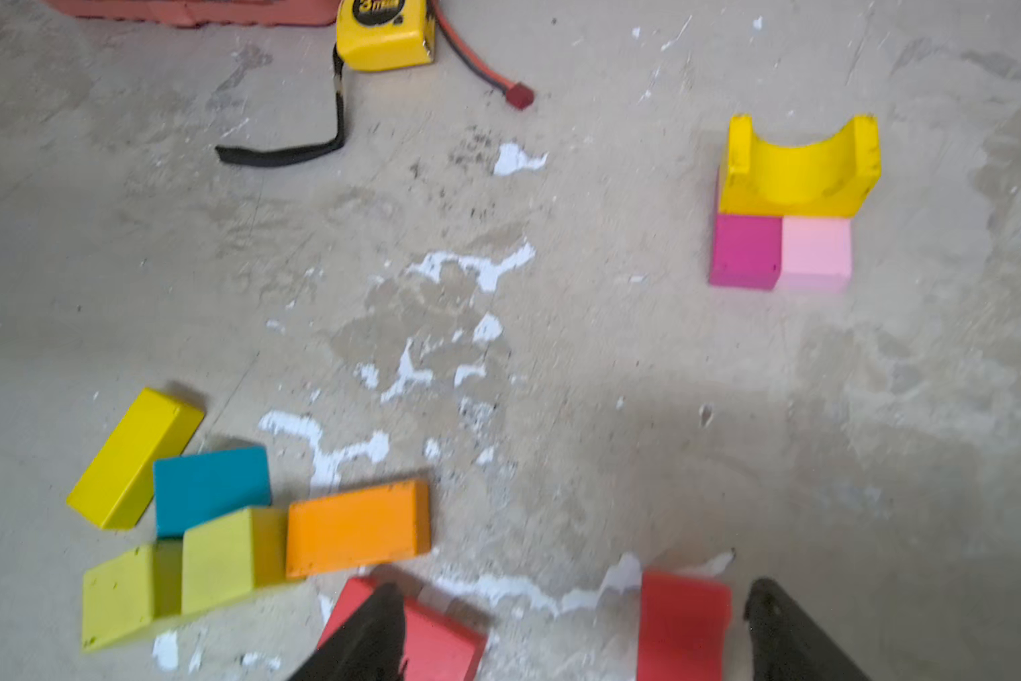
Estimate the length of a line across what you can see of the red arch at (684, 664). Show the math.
Real span ≈ 2.9 cm
Edges: (637, 662), (722, 667)
Span in the image = sqrt((722 - 637)^2 + (667 - 662)^2) = 85 px
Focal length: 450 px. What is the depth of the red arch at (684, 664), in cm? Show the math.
Distance from the camera = focal length * real span / span in the image = 450 * 2.9 / 85 = 15.4 cm
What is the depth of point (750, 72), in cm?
25.7
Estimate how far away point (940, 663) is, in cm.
16.0
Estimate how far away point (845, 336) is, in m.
0.202
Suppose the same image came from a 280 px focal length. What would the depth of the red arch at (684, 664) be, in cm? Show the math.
Distance from the camera = focal length * real span / span in the image = 280 * 2.9 / 85 = 9.6 cm
